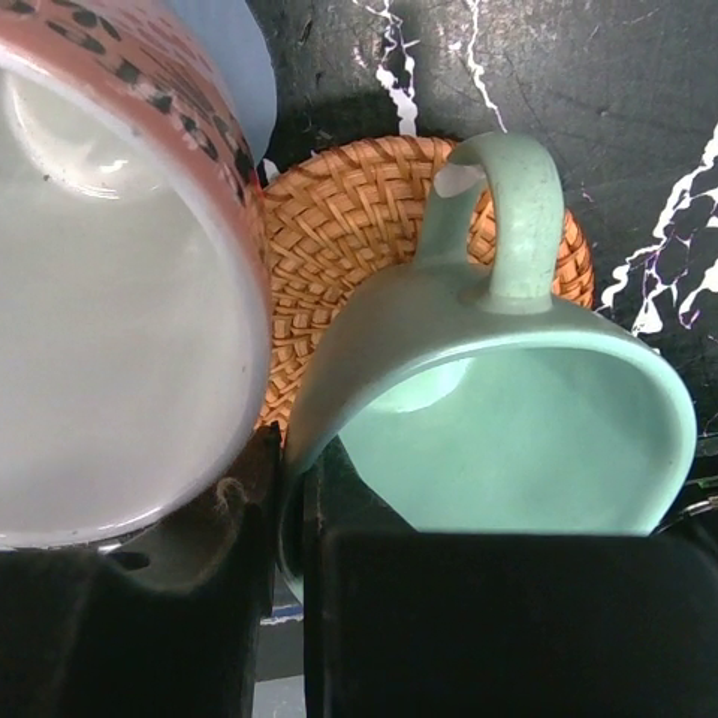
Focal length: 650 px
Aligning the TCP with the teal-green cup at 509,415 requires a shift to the right.
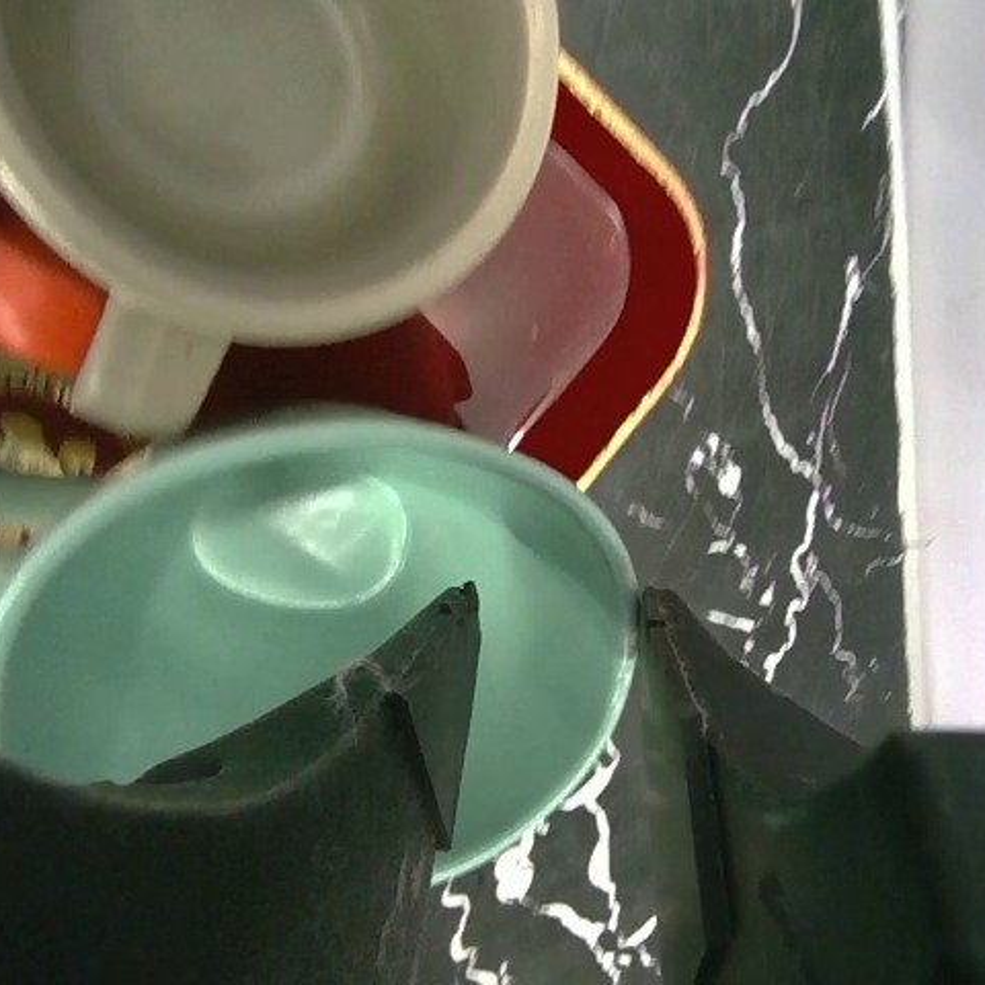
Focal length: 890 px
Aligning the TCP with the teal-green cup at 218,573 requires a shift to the left.
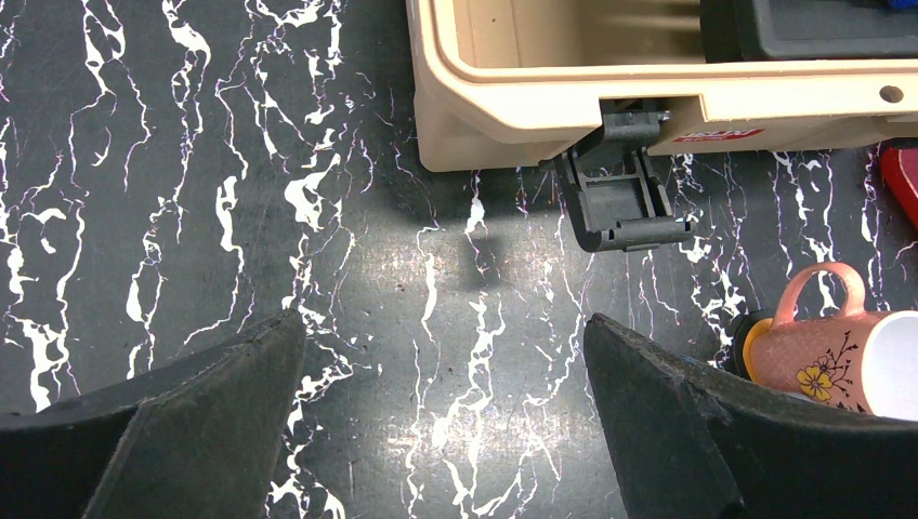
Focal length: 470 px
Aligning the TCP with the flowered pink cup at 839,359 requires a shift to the right.
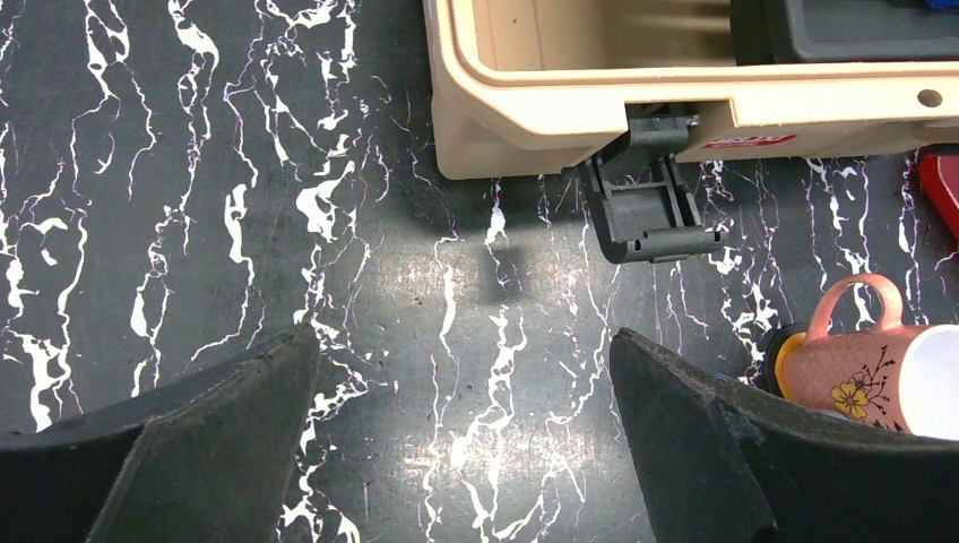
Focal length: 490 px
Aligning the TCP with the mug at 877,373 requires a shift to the right.
